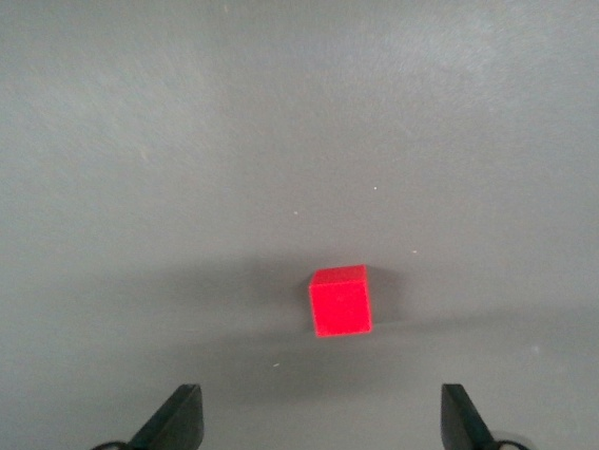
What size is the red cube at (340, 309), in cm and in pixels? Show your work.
Actual span ≈ 4.6 cm
Edge pixels: (336, 267), (344, 335)
Span in the image = √((344 - 336)² + (335 - 267)²) = 68 px
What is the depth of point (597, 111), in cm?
25.0
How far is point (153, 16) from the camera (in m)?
0.250
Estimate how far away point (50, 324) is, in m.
0.300
